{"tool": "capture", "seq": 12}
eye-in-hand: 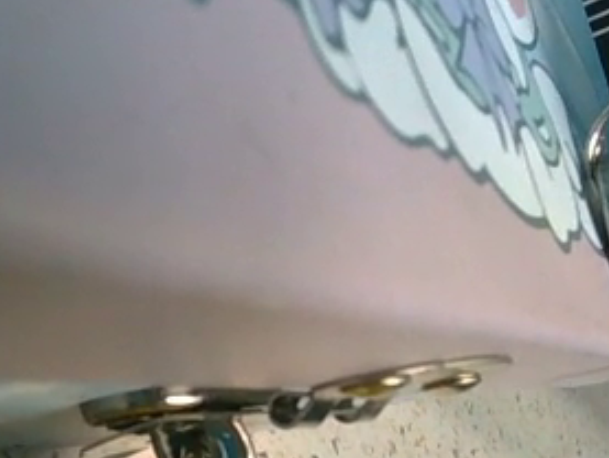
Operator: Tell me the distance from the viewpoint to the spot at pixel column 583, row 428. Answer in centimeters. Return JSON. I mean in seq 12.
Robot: {"value_cm": 39.6}
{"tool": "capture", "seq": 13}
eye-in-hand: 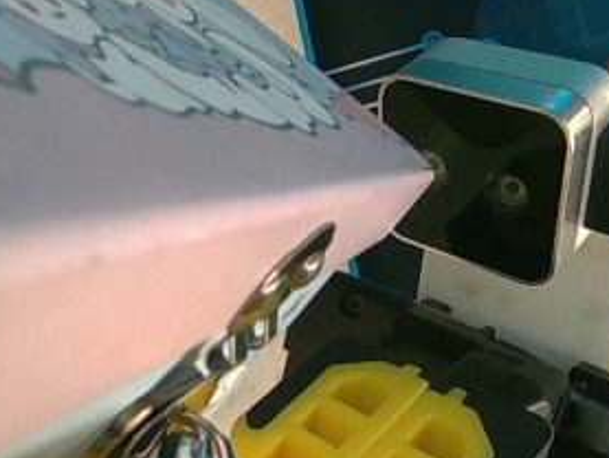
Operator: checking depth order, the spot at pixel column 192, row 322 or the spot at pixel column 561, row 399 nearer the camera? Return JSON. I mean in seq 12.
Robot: {"value": "spot at pixel column 192, row 322"}
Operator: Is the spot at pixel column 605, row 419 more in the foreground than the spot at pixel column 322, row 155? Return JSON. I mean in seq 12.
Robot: {"value": false}
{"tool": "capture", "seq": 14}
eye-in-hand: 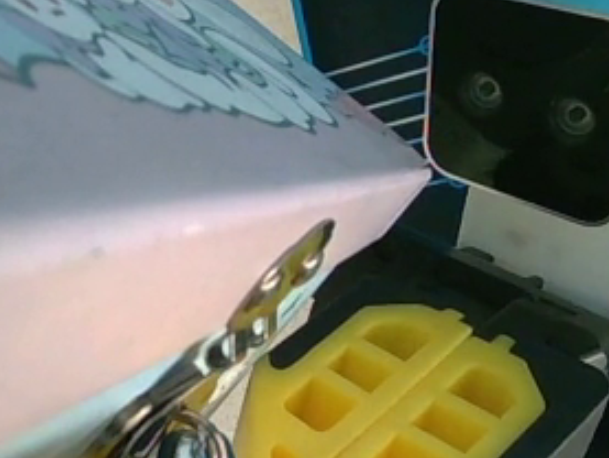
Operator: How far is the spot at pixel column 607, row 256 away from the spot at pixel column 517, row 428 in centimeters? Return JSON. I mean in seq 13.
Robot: {"value_cm": 4.3}
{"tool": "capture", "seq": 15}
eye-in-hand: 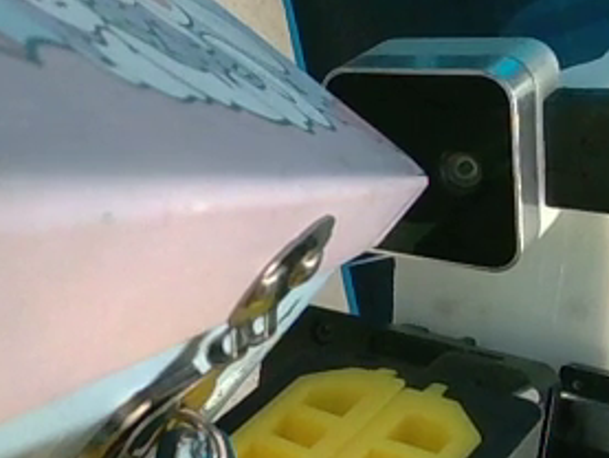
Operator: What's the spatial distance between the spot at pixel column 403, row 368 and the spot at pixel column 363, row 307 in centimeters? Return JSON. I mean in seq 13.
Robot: {"value_cm": 3.0}
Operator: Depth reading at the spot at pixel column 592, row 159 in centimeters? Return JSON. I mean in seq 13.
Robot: {"value_cm": 17.8}
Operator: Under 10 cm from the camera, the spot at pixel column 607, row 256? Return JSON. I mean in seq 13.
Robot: {"value": false}
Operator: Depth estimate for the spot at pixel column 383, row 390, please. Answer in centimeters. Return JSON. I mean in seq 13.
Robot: {"value_cm": 18.4}
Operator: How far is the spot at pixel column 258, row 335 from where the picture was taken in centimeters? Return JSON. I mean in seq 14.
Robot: {"value_cm": 10.0}
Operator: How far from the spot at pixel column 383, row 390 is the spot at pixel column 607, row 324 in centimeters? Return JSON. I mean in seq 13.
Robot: {"value_cm": 5.4}
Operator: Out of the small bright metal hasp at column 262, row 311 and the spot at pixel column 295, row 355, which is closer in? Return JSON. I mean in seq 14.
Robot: {"value": "small bright metal hasp at column 262, row 311"}
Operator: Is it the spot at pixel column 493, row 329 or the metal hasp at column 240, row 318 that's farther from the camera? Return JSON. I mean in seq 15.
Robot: {"value": "spot at pixel column 493, row 329"}
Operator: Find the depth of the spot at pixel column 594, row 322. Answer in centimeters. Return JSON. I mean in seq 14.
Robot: {"value_cm": 17.4}
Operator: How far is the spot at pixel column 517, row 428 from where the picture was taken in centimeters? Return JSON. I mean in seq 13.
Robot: {"value_cm": 17.6}
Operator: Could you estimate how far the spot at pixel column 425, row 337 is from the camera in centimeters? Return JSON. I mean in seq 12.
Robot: {"value_cm": 5.1}
